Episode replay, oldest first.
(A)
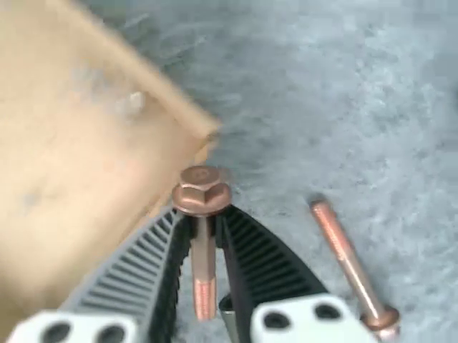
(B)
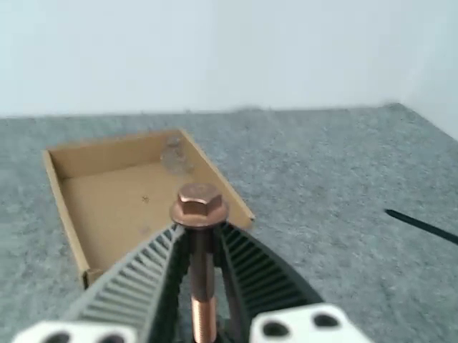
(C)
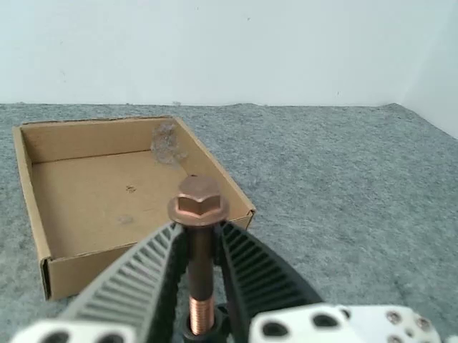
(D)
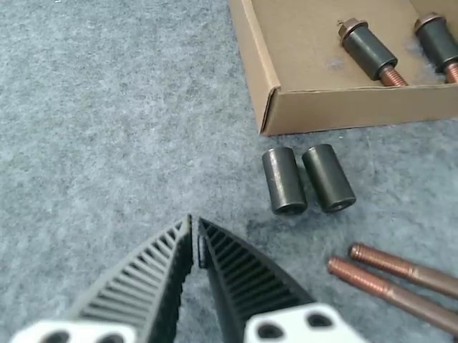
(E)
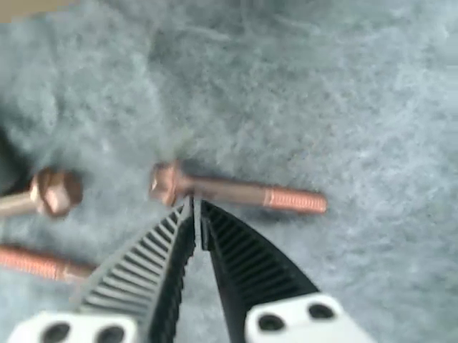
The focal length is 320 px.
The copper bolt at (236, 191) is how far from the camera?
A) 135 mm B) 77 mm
A) 135 mm

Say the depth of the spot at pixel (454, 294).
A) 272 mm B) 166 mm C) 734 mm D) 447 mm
B) 166 mm

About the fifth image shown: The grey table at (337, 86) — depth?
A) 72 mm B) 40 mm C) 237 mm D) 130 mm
D) 130 mm

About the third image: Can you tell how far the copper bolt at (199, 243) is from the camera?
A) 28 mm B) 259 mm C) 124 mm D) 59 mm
C) 124 mm

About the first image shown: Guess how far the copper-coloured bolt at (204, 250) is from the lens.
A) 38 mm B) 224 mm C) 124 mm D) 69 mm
C) 124 mm

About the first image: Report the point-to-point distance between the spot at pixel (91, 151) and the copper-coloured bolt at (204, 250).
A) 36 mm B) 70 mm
B) 70 mm

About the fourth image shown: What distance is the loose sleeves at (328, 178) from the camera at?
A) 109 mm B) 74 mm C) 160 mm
C) 160 mm

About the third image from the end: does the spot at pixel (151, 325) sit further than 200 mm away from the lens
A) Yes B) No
B) No

